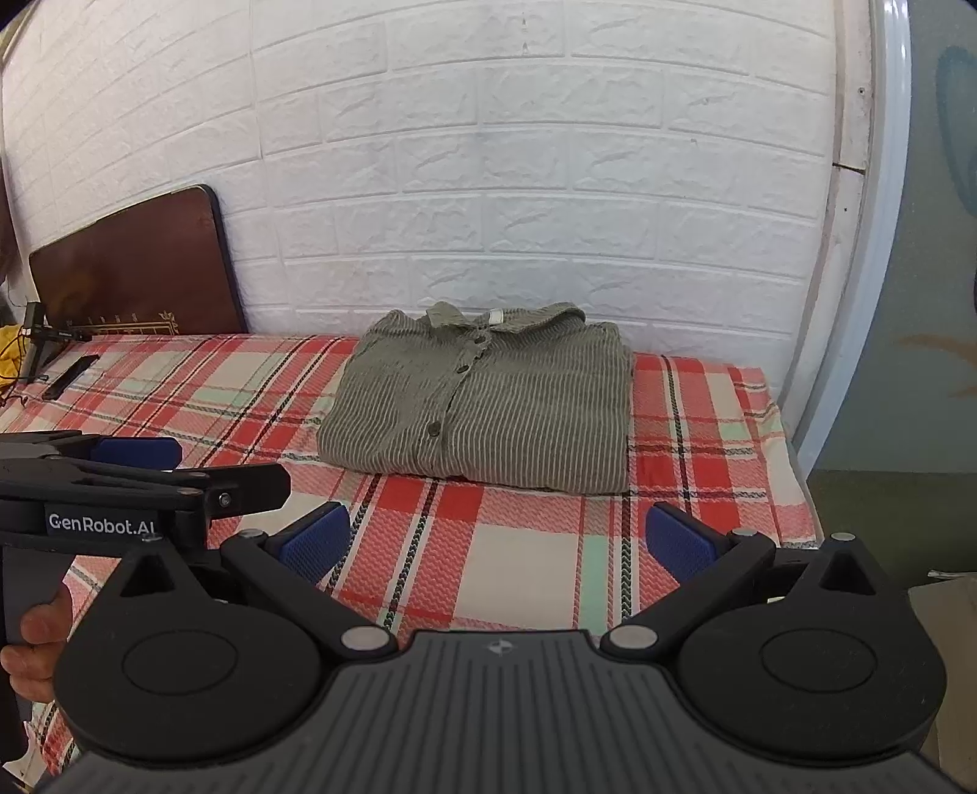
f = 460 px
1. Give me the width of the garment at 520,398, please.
25.4 centimetres.
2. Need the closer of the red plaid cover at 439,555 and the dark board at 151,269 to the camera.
The red plaid cover.
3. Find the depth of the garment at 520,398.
36.6 centimetres.
